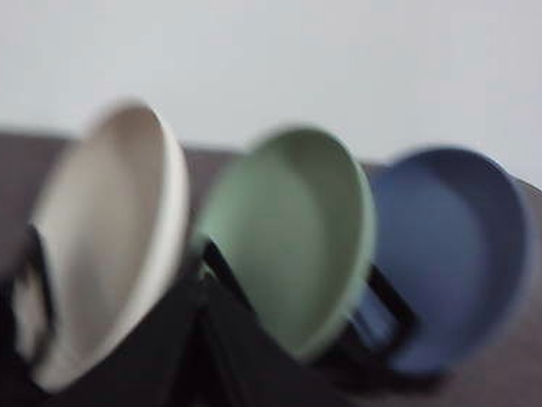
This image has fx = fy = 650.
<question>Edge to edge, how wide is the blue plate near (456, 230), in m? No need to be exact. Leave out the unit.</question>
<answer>0.14</answer>
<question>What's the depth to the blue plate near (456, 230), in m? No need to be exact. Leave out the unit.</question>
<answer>0.57</answer>
